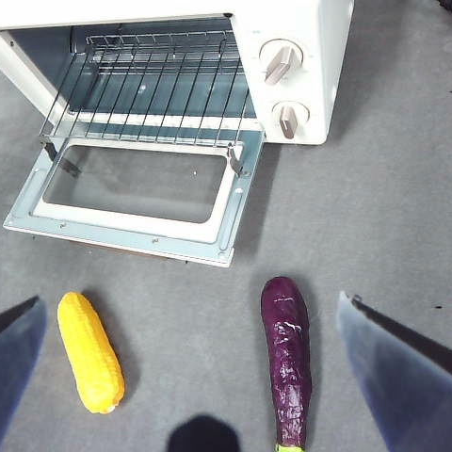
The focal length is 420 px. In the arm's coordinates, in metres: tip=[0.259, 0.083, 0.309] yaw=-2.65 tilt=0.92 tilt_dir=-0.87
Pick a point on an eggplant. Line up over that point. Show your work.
Eggplant: pixel (288, 358)
Going straight down, the gripper lands at: (275, 410)
Offset right in the image: about 0.016 m
Offset up in the image: about 0.040 m
Image right, in the arm's axes = (cos(yaw), sin(yaw)) = (cos(-2.65), sin(-2.65)) = (-0.882, -0.472)
Image up, in the arm's axes = (-sin(yaw), cos(yaw)) = (0.472, -0.882)
Move = offset right * image right + offset up * image up = 0.016 * (-0.882, -0.472) + 0.040 * (0.472, -0.882) = (0.005, -0.043) m
New position = tip + move = (0.259, 0.083) + (0.005, -0.043) = (0.264, 0.040) m
Length of the move = sqrt(0.005^2 + (-0.043)^2) = 0.043 m
Lined up to begin with (within 0.02 m)? 0.043 >= 0.02, so no
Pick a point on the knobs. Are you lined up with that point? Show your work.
Knobs: pixel (281, 62)
Going straight down, the gripper lands at: (275, 410)
Offset right in the image: about 0.037 m
Offset up in the image: about 0.247 m
Image right, in the arm's axes = (cos(yaw), sin(yaw)) = (cos(-2.65), sin(-2.65)) = (-0.882, -0.472)
Image up, in the arm's axes = (-sin(yaw), cos(yaw)) = (0.472, -0.882)
Move = offset right * image right + offset up * image up = 0.037 * (-0.882, -0.472) + 0.247 * (0.472, -0.882) = (0.084, -0.235) m
New position = tip + move = (0.259, 0.083) + (0.084, -0.235) = (0.343, -0.152) m
Length of the move = sqrt(0.084^2 + (-0.235)^2) = 0.250 m
Lined up (within 0.02 m)? 0.250 >= 0.02, so no
